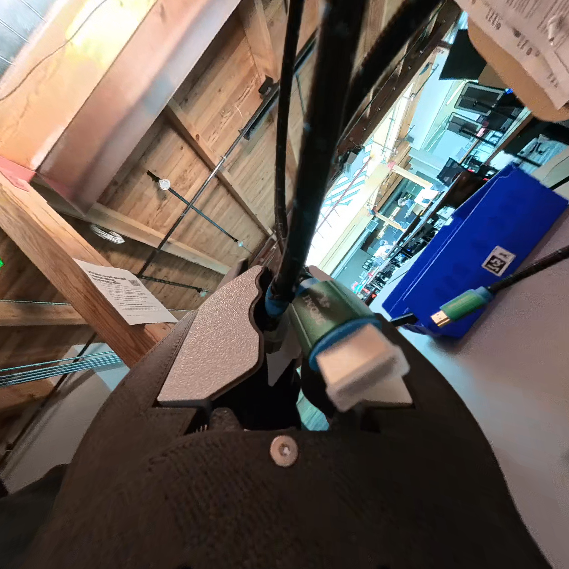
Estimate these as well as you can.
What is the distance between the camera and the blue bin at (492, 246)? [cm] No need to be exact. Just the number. 37
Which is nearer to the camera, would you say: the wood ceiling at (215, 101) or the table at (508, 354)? table
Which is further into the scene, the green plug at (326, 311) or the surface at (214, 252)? surface at (214, 252)
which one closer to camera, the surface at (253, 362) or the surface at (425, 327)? surface at (253, 362)
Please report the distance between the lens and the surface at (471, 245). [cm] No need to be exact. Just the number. 37
